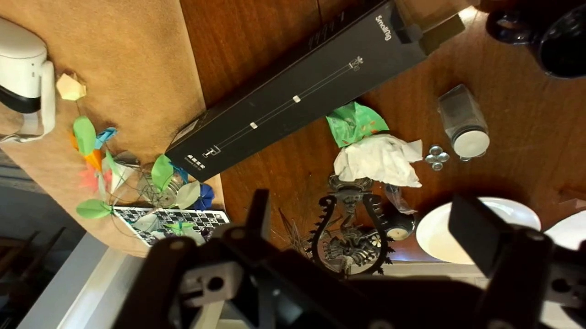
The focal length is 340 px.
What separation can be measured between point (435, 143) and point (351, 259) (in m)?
0.293

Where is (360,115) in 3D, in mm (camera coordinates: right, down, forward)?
(99, -78, 516)

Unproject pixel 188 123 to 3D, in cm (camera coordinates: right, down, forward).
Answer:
(-19.3, -7.6, 60.6)

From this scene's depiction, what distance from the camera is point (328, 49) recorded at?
406 millimetres

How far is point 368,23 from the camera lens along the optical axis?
1.231ft

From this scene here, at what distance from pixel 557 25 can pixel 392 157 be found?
0.270 metres

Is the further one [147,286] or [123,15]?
[123,15]

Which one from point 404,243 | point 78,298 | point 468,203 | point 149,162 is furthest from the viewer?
point 78,298

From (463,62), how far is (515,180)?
10.12 inches

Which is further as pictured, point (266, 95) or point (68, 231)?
point (68, 231)

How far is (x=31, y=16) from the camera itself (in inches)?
20.41

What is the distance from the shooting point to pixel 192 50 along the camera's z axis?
515mm

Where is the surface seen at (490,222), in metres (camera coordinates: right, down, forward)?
(0.074, 0.022, 0.127)

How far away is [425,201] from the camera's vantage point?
65.7 centimetres

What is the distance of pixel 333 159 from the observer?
623 millimetres

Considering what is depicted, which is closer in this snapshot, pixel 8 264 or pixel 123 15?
pixel 123 15

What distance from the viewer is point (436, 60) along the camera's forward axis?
0.467 metres

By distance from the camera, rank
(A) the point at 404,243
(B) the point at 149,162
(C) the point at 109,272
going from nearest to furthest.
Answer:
(B) the point at 149,162 → (A) the point at 404,243 → (C) the point at 109,272

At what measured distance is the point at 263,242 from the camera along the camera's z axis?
0.361ft

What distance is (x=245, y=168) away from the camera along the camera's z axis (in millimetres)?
679

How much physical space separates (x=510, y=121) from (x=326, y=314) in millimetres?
552

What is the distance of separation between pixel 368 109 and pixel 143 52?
1.189 ft

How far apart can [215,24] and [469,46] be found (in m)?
0.352
